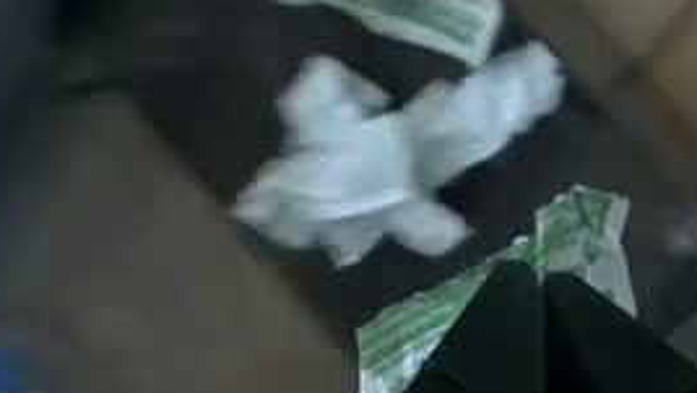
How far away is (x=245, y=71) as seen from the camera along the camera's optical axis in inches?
9.83

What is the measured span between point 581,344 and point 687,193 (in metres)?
0.13

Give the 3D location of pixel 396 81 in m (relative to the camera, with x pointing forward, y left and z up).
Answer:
(0.225, -0.013, 0.031)

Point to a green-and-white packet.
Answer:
(433,324)

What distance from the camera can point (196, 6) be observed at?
0.823 feet

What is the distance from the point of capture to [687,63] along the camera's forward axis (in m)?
0.19

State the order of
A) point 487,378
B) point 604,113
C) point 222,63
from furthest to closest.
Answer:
1. point 222,63
2. point 604,113
3. point 487,378

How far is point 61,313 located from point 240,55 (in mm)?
128

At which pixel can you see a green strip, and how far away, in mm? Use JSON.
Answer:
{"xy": [391, 1], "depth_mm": 217}

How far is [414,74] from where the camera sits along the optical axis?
0.728 feet

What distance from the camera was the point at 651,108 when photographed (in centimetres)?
19.7

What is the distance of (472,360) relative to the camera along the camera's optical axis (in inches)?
3.09

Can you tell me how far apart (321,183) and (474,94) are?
55mm

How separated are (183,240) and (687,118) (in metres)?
0.16

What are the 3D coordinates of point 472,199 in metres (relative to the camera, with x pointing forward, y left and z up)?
(0.225, -0.034, -0.001)

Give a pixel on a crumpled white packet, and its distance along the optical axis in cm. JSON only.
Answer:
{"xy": [388, 162], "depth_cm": 23.0}

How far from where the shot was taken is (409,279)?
0.24 meters

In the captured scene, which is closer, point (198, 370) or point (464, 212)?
point (464, 212)

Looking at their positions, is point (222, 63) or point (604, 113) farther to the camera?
point (222, 63)

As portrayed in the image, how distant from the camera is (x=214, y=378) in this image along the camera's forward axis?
0.949ft
